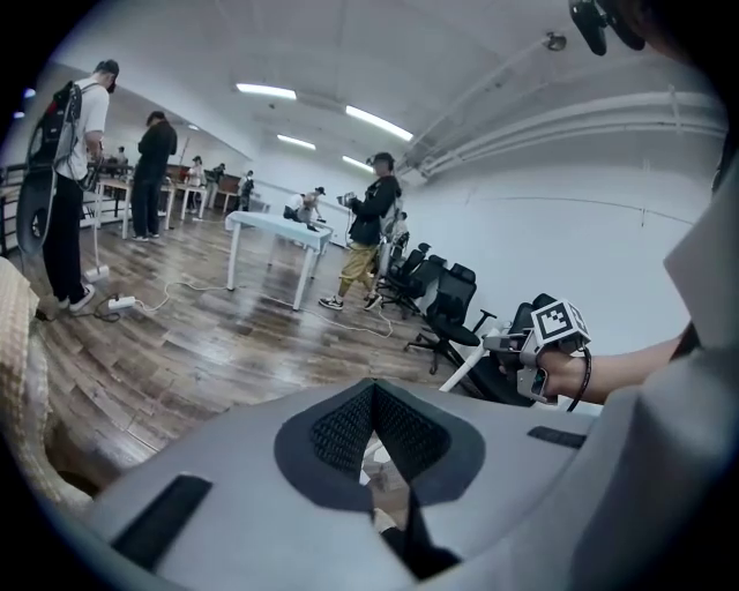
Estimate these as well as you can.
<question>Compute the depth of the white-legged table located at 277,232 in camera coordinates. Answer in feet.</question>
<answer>4 feet</answer>
